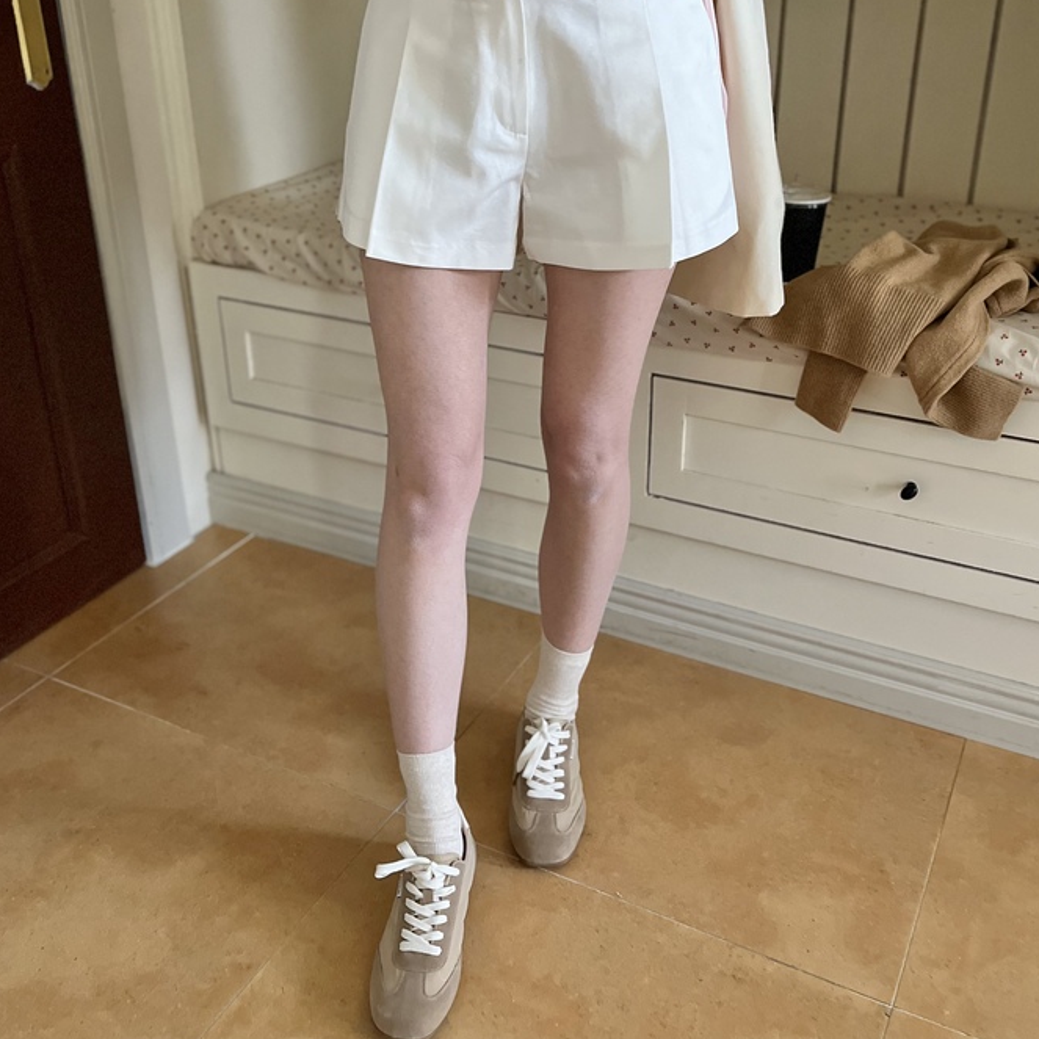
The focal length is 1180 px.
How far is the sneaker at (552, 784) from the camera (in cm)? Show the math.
Opposite edges: (558, 722), (541, 869)
Real span across the view ≈ 18.5 cm
Apparent span = √((558 − 541)² + (869 − 722)²) = 148 px
Distance from the camera = focal length × real span ÷ apparent span = 1180 × 18.5 ÷ 148 = 147.5 cm
